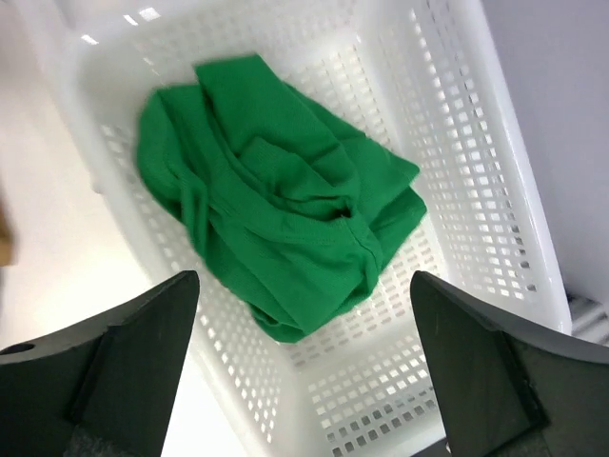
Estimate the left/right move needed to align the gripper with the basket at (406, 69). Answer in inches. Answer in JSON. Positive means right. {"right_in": 3.4}
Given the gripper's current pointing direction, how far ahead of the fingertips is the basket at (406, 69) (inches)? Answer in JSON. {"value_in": 8.9}
